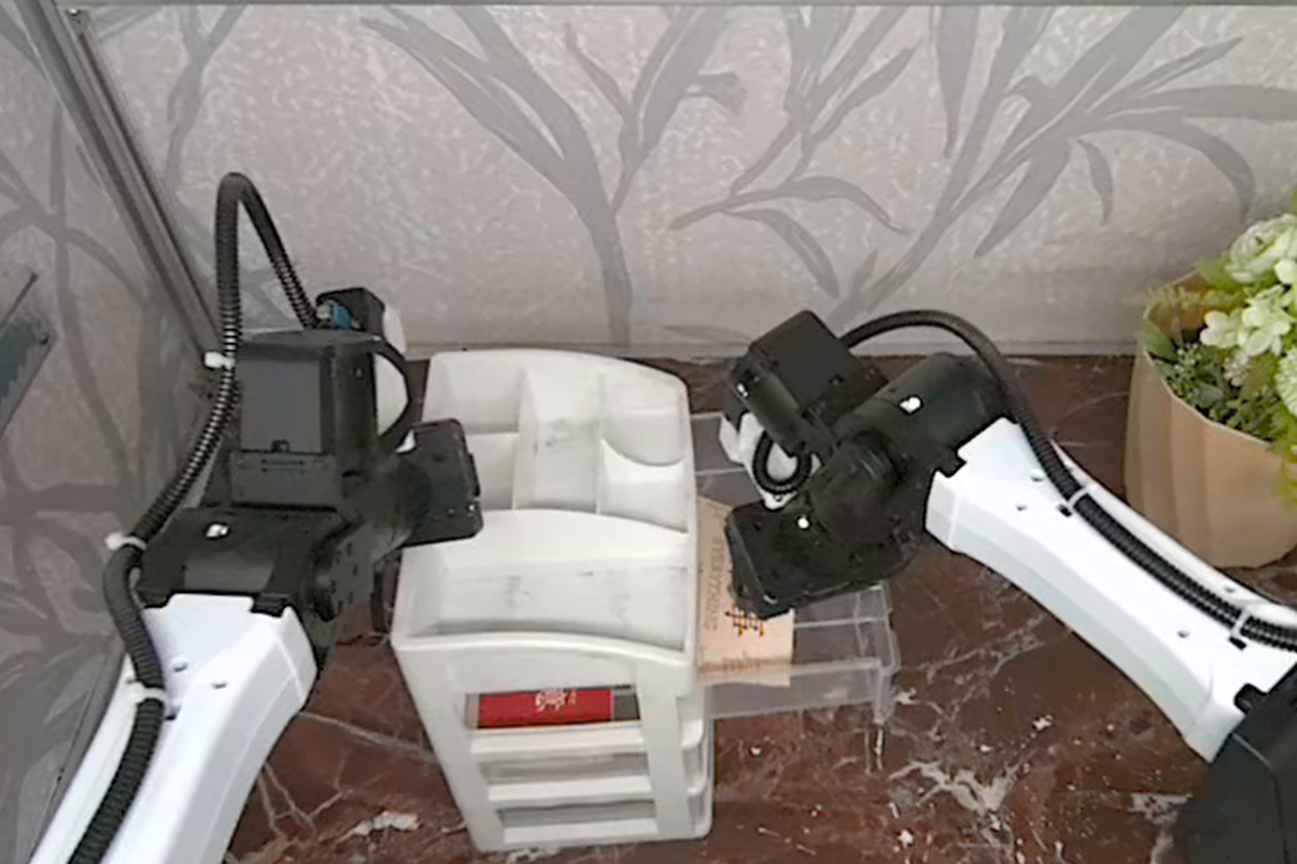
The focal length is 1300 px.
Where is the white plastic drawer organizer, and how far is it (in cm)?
(552, 647), 74.2 cm
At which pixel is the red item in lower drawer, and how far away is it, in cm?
(523, 707), 90.5 cm
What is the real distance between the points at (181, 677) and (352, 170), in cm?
70.8
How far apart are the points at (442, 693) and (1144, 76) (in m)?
0.73
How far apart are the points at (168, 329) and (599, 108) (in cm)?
45.8
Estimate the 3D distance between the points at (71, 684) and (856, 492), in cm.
72.8
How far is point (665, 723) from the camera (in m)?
0.80
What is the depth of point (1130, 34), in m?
1.03
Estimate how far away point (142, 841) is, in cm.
45.9
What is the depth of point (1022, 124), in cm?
109.1
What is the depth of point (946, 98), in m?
1.07
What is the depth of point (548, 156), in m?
1.11
